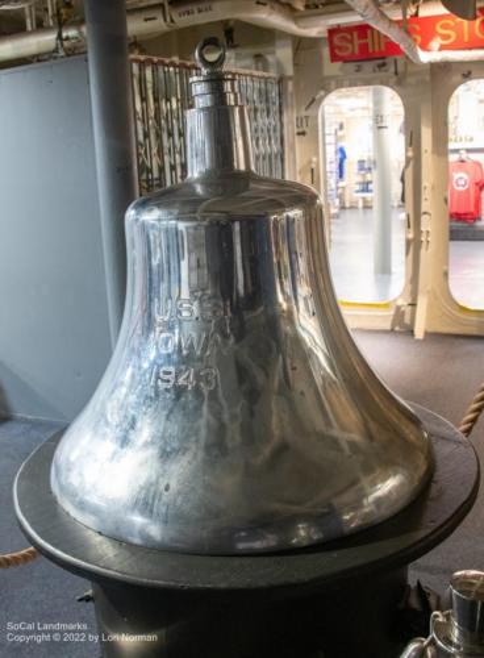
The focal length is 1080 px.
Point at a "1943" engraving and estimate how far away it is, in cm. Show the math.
Position in the image: (184, 378)
Endpoints: (151, 377), (217, 378)
Apparent span = sqrt((217 - 151)**2 + (378 - 377)**2) = 66 px
Actual span ~ 11.0 cm
Distance = focal length * actual span / apparent span = 1080 * 11.0 / 66 = 180.0 cm
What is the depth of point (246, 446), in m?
1.754
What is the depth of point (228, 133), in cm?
190.5
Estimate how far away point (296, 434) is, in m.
1.777
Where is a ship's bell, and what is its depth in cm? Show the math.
Position in the image: (233, 371)
Endpoints: (209, 40), (249, 549)
Apparent span = sqrt((249 - 209)**2 + (549 - 40)**2) = 511 px
Actual span ~ 85.9 cm
Distance = focal length * actual span / apparent span = 1080 * 85.9 / 511 = 181.5 cm
